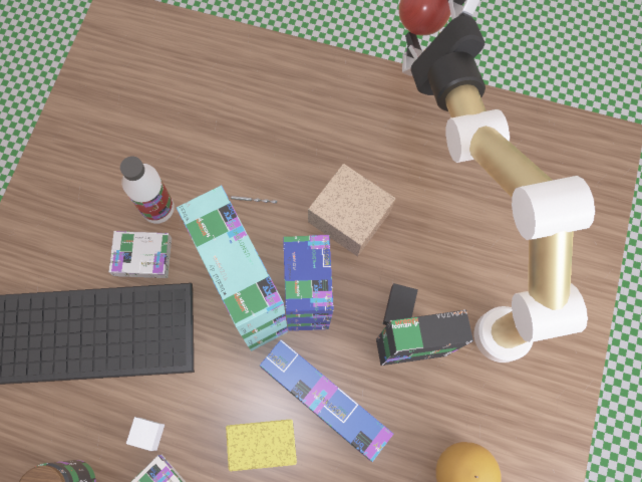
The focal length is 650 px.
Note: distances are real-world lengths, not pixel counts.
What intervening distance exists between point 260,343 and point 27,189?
446 millimetres

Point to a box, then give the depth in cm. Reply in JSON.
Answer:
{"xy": [326, 401], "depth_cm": 88.2}

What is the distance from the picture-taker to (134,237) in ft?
3.12

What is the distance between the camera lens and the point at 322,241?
81.9 centimetres

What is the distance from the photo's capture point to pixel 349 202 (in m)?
0.94

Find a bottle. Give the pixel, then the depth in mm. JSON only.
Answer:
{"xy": [146, 190], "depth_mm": 873}

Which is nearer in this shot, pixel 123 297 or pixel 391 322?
pixel 391 322

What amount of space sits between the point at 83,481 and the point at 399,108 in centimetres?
71.7

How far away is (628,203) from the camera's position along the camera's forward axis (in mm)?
1017

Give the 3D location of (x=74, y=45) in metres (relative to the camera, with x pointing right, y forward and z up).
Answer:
(-0.415, 1.072, 0.329)

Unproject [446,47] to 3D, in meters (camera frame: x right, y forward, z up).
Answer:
(0.171, 0.896, 0.263)

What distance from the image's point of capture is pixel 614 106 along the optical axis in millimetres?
2024

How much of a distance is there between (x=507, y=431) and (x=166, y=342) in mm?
493

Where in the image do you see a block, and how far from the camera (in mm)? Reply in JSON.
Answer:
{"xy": [145, 434], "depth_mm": 865}

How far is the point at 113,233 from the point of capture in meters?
0.95

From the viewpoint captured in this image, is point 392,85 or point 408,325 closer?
point 408,325

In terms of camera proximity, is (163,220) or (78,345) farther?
(163,220)

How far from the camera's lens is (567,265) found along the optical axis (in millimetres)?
719

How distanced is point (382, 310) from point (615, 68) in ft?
4.97

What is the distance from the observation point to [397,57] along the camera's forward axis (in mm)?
2056
